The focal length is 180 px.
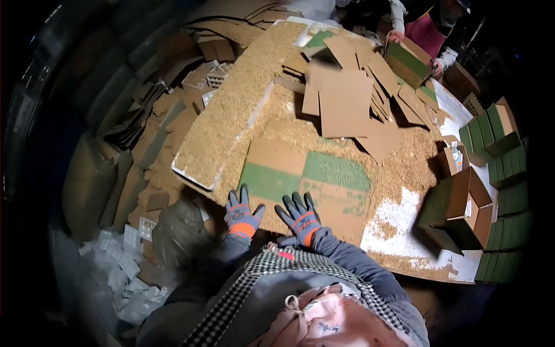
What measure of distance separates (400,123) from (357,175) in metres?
0.37

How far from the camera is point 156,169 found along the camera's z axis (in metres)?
1.35

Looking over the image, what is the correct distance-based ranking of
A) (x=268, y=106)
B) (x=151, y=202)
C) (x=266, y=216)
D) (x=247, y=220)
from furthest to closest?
(x=151, y=202), (x=268, y=106), (x=266, y=216), (x=247, y=220)

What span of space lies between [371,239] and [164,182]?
5.007 ft

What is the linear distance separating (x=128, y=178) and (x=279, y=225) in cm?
143.1

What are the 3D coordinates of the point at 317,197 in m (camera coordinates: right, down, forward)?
(0.146, 0.091, 0.528)

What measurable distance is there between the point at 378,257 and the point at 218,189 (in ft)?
2.00

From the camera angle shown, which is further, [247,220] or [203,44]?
[203,44]

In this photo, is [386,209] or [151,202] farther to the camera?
[151,202]

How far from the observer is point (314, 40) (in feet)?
2.16

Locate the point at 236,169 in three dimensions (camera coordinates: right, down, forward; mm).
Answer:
(-106, 7, 562)

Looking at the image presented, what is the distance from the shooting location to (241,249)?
39.6 centimetres

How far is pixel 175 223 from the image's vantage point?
1.08 metres

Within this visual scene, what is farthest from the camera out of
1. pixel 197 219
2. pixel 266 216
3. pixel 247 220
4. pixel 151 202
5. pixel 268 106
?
pixel 151 202

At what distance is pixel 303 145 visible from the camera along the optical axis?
0.57 metres

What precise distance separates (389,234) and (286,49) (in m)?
0.87

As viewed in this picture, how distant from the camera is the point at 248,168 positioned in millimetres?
552

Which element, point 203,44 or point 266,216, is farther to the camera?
point 203,44

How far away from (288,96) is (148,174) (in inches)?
54.23

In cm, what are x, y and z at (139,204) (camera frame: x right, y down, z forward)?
(-115.3, 32.5, 123.8)

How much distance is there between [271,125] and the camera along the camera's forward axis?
0.60 meters

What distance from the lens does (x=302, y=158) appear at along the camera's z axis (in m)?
0.55

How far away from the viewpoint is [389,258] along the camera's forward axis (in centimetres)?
47.5
